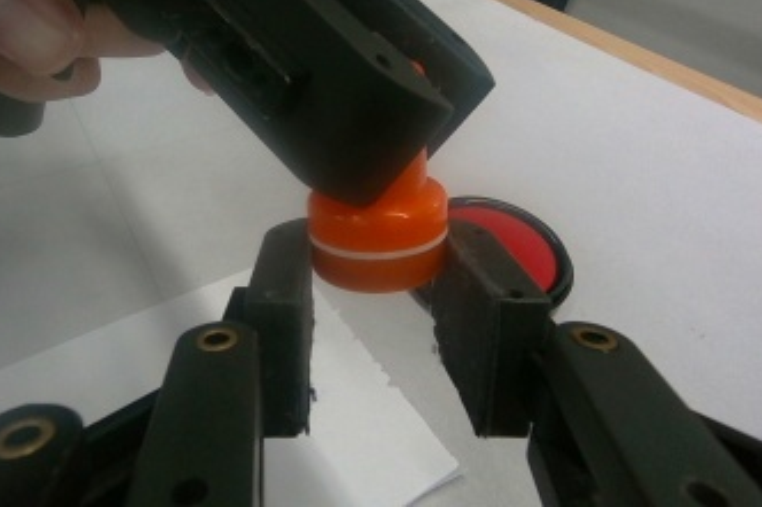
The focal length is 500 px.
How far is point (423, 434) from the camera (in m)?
0.162
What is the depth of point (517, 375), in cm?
7.4
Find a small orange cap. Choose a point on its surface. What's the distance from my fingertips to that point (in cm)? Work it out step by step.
Where the fingertips would meet: at (368, 269), depth ~ 11.2 cm
Small orange cap: at (379, 242), depth ~ 8.0 cm
Forward = object depth - fingertip depth = 8.0 - 11.2 = -3.2 cm
Right of the fingertips ~ -0.1 cm
Down from the fingertips ~ -0.7 cm
Distance = sqrt(forward**2 + right**2 + down**2) = sqrt((-3.2)**2 + (-0.1)**2 + (-0.7)**2) = 3.3 cm
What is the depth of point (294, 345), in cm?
7.2
